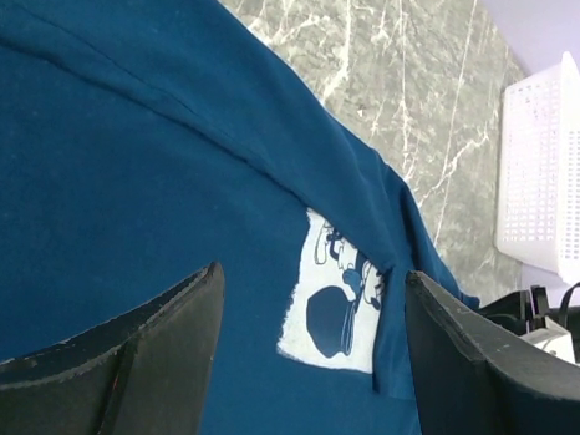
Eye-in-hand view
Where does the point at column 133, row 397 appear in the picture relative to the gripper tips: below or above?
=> Below
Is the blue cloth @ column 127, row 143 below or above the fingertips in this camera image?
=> Above
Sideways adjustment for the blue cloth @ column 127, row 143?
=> Left 0.104 m
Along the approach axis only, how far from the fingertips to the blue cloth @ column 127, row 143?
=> 0.113 m
